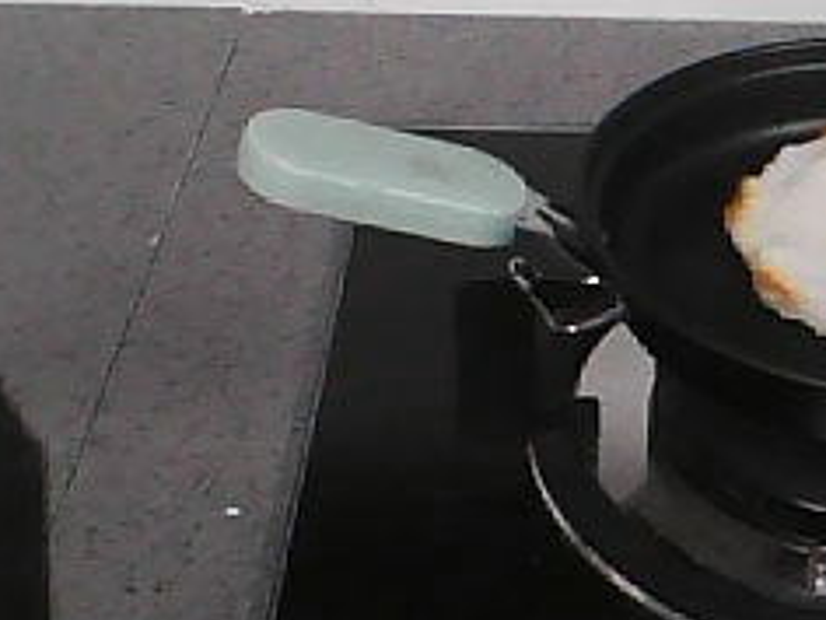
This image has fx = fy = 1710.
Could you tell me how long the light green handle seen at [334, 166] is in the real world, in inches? 2.5in.
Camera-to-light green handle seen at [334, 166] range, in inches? 14.7in.
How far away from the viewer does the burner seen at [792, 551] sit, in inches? 16.5in.
